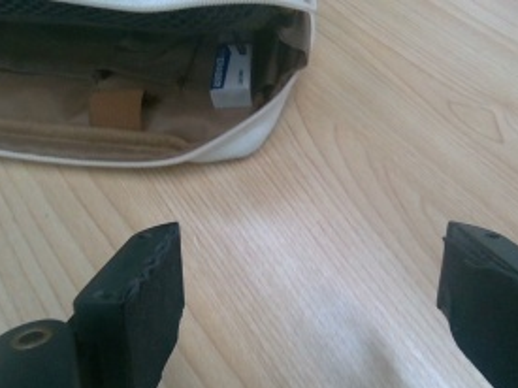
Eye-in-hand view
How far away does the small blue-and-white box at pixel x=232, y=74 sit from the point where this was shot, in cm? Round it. 19 centimetres
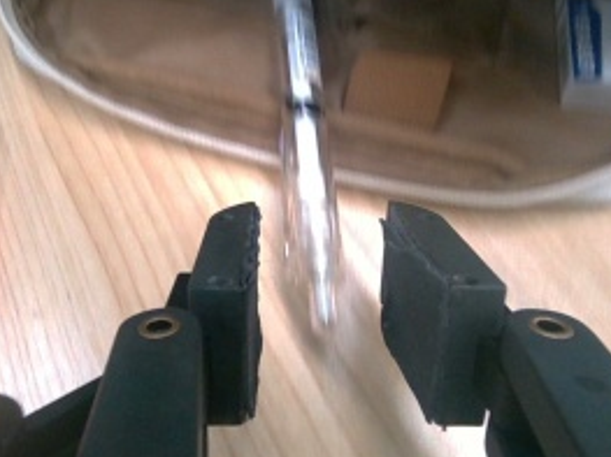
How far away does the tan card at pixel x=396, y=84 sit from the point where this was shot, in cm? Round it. 14 centimetres
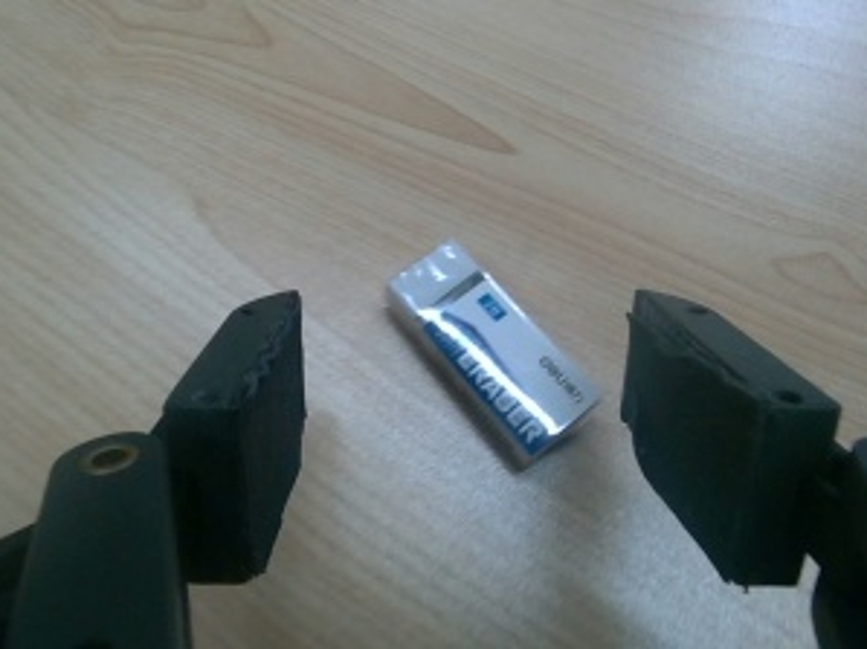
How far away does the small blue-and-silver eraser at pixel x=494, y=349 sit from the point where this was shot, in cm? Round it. 12 centimetres
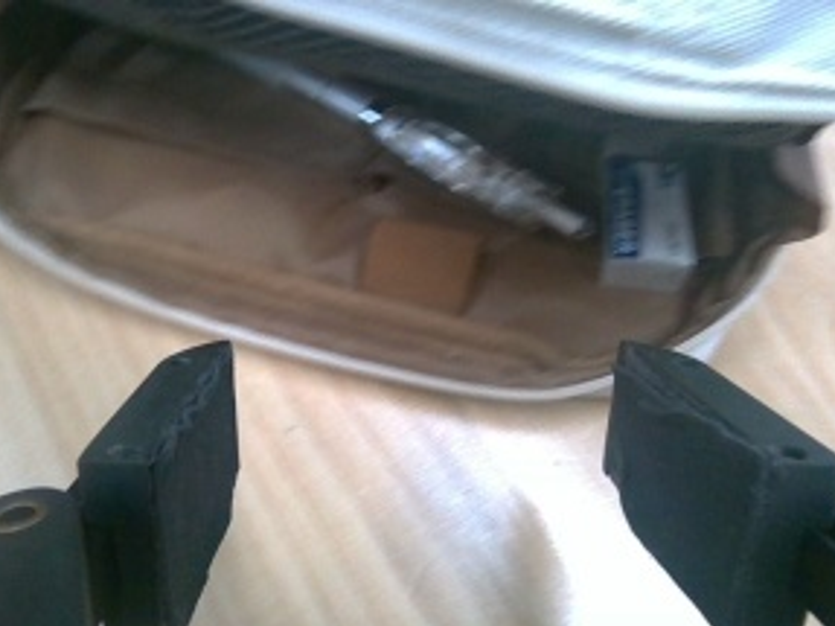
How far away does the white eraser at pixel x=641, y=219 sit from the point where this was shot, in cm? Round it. 15 centimetres
